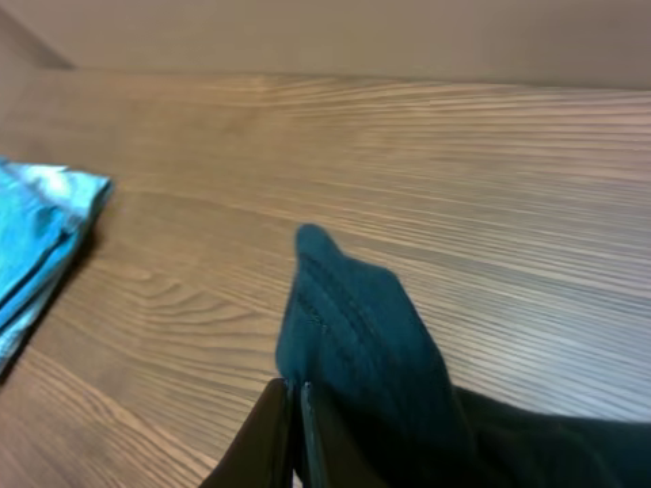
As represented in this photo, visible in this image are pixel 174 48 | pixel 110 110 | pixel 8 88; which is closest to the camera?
pixel 174 48

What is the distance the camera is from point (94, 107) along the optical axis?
600 millimetres

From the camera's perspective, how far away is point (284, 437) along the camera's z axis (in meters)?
0.068

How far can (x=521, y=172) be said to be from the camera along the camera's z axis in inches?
13.62

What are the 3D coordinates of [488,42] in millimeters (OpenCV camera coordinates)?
(130, -161, 357)

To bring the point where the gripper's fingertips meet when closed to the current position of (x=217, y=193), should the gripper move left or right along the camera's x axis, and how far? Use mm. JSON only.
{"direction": "left", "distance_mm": 106}

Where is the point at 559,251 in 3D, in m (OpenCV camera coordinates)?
(0.161, 0.005, 0.314)

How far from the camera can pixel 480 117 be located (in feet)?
1.239

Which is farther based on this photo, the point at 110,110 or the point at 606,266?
the point at 110,110

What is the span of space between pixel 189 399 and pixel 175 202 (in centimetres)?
20.9

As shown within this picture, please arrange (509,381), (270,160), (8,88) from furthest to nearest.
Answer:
(8,88) > (270,160) > (509,381)

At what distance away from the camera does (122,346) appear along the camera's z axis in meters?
0.414

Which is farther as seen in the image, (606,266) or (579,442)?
(606,266)

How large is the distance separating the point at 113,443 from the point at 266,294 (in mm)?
189

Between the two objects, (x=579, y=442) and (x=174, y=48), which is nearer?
(x=579, y=442)

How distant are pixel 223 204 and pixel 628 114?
348 mm

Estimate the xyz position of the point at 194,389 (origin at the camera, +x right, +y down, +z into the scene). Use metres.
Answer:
(-0.112, 0.124, 0.368)

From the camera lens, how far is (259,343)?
1.191 feet

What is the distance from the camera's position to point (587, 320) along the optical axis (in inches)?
11.46

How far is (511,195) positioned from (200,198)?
0.969 feet

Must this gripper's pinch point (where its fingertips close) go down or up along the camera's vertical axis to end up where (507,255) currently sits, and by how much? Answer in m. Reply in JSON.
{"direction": "up", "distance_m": 0.026}

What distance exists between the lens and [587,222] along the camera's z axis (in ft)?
1.033

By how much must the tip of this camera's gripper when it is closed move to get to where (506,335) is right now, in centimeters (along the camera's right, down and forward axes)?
(12.8, 2.7, 20.9)

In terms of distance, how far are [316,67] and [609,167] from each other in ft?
0.923

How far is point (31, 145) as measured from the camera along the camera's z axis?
62.3cm

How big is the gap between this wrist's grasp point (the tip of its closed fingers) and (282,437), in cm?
2.8

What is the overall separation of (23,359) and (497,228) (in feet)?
1.607
